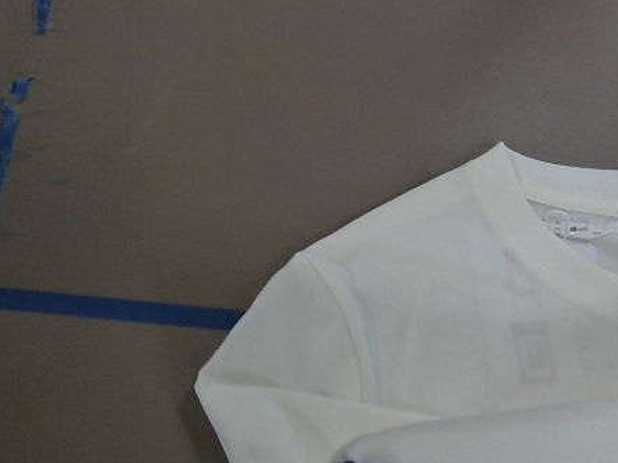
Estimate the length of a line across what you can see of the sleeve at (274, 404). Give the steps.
Physical size ≈ 7.6 cm
Opposite edges: (222, 445), (353, 344)
Apparent size = √((353 - 222)² + (445 - 344)²) = 165 px
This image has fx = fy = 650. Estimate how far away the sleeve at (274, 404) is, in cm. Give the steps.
Depth = focal length · physical size / apparent size = 650 · 7.6 / 165 = 29.9 cm
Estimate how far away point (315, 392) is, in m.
0.311
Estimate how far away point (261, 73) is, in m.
0.374
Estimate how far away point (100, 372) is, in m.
0.303
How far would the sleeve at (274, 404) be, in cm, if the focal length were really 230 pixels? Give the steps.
Depth = focal length · physical size / apparent size = 230 · 7.6 / 165 = 10.6 cm
